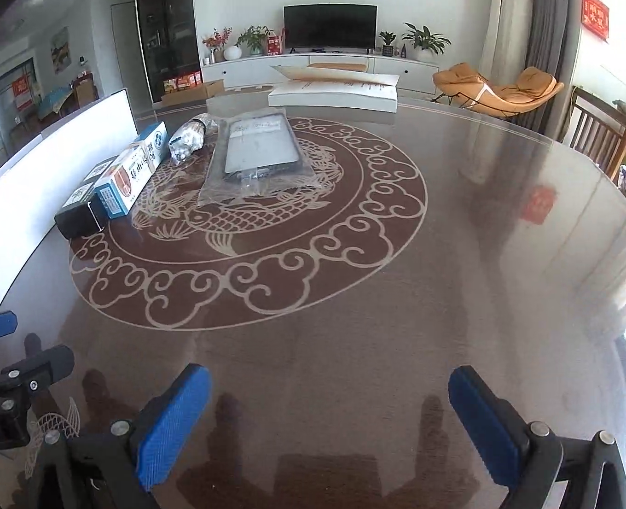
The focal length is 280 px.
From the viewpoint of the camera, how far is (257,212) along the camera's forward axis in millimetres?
214

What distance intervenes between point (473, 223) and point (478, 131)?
27.6 centimetres

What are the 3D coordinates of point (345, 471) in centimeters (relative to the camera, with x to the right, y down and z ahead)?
(1.3, 8.9, 9.1)

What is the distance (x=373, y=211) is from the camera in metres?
0.21

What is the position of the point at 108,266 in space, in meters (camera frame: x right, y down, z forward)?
(-0.163, 0.005, 0.183)

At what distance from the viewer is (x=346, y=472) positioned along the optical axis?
91mm

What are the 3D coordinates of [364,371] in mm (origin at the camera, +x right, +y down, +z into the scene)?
(24, 55, 124)

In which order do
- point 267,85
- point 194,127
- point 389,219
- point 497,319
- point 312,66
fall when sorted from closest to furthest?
1. point 497,319
2. point 389,219
3. point 194,127
4. point 312,66
5. point 267,85

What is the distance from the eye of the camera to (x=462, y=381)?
0.292 ft

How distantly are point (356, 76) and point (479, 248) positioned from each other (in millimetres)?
392

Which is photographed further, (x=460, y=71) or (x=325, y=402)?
(x=460, y=71)

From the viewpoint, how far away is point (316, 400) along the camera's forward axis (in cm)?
11.5

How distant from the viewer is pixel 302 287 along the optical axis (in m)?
0.16

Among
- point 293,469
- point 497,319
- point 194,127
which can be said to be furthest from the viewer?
point 194,127

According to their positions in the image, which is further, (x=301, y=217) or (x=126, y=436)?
(x=301, y=217)

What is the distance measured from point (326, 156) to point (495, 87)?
90.80 inches

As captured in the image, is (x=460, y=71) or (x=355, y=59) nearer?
(x=460, y=71)

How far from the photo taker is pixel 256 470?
3.64 inches

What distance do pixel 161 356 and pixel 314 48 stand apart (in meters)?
3.10

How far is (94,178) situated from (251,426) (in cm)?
28.8

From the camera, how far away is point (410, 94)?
2322mm

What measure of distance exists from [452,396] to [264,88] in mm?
3037

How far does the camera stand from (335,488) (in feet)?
0.28
